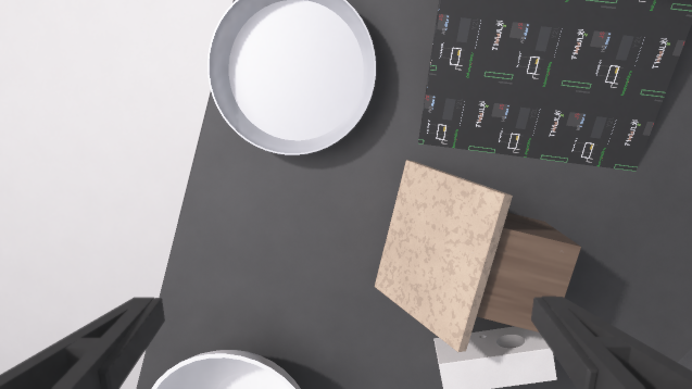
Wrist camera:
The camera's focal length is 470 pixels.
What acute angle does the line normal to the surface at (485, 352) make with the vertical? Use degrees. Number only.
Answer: 89
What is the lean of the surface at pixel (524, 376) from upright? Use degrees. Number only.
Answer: 90
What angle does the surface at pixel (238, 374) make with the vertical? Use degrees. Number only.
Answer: 87
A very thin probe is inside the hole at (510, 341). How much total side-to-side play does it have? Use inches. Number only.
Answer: 0.8
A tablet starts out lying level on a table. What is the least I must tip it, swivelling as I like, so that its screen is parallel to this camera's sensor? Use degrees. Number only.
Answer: 11
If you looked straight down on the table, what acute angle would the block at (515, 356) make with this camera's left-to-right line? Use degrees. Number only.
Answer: 12
